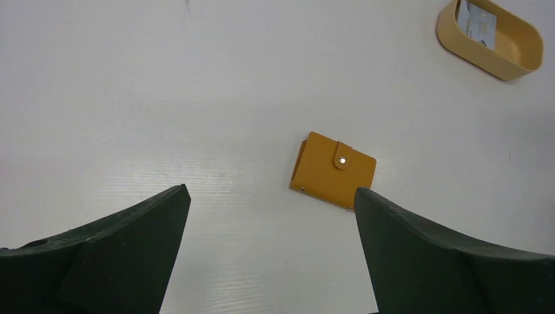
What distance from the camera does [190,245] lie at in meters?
0.326

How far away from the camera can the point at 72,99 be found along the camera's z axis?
12.80 inches

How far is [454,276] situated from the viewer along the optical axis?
63mm

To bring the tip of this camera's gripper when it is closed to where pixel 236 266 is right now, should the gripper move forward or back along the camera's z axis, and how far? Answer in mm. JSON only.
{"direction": "forward", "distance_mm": 184}

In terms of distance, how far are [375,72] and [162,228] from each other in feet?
1.364

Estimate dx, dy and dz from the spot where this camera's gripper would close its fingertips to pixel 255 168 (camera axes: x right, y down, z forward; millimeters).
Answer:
(-28, -6, 214)

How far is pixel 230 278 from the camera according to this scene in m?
0.329

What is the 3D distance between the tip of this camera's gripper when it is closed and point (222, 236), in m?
0.211

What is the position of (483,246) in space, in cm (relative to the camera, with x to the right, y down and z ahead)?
(5.3, 2.2, 7.3)

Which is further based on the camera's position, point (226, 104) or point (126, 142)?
point (226, 104)

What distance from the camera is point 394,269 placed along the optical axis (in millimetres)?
97

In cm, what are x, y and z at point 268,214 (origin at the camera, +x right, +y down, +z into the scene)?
(-1.6, 6.8, 35.5)

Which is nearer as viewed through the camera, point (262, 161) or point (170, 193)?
point (170, 193)

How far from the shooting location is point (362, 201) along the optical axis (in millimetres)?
136

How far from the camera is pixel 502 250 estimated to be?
6.9 centimetres

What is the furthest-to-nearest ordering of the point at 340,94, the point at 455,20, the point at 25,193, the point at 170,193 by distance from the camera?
1. the point at 455,20
2. the point at 340,94
3. the point at 25,193
4. the point at 170,193

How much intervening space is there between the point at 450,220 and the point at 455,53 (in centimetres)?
28.9

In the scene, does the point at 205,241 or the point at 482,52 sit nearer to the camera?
the point at 205,241

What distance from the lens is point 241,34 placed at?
0.397 meters

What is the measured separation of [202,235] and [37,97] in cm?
24.2

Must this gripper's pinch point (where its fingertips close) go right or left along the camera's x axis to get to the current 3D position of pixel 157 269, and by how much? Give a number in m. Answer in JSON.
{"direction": "left", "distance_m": 0.044}

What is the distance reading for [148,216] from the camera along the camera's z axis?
105mm

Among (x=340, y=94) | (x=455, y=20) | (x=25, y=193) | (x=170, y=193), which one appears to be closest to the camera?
(x=170, y=193)

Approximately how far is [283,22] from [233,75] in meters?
0.119

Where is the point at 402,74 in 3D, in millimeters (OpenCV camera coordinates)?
(196, -139, 456)

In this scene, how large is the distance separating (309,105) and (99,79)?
0.267 metres

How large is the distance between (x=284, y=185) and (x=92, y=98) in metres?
0.252
